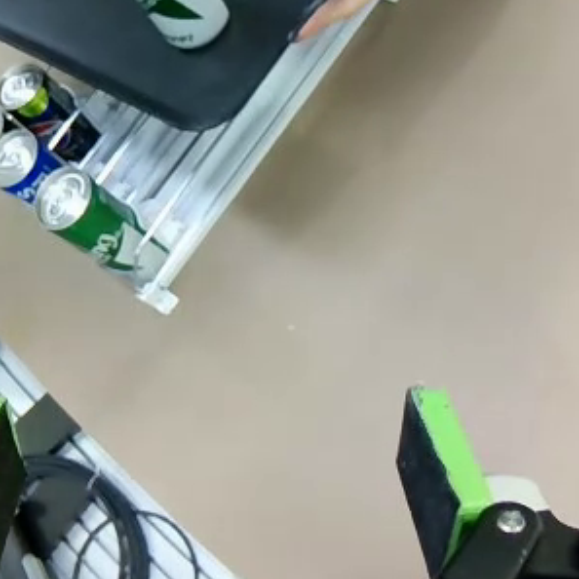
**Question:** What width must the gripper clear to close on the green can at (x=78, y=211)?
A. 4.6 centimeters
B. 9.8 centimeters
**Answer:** A

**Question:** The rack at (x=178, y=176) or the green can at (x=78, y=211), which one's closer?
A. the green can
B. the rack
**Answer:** A

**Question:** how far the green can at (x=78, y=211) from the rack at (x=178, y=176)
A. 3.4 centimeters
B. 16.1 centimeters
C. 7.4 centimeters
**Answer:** B

